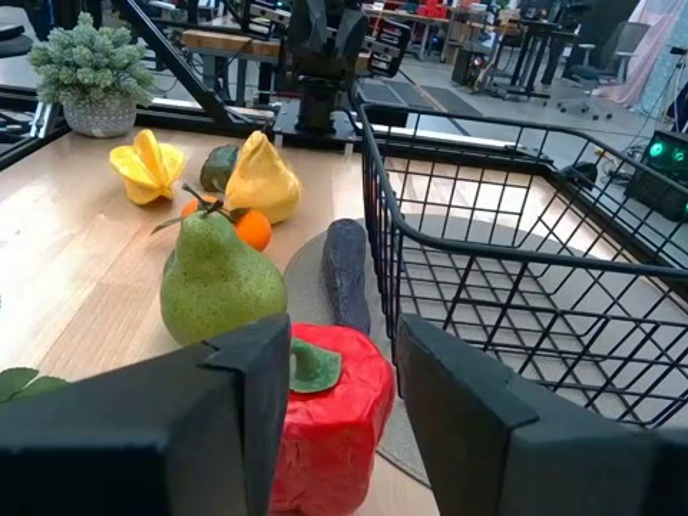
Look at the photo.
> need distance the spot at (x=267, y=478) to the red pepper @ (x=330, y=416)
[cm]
around 10.4 centimeters
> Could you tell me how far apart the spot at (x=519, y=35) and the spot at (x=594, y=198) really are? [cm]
around 470.9 centimeters
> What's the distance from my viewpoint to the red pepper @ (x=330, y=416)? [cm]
around 18.1 centimeters
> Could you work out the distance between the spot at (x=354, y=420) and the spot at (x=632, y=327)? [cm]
around 34.2 centimeters
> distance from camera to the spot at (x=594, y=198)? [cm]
around 65.0 centimeters
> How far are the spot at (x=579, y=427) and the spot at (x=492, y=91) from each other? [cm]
around 542.2 centimeters
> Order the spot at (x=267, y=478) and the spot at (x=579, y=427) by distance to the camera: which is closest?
the spot at (x=579, y=427)
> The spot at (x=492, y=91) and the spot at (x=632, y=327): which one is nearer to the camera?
the spot at (x=632, y=327)
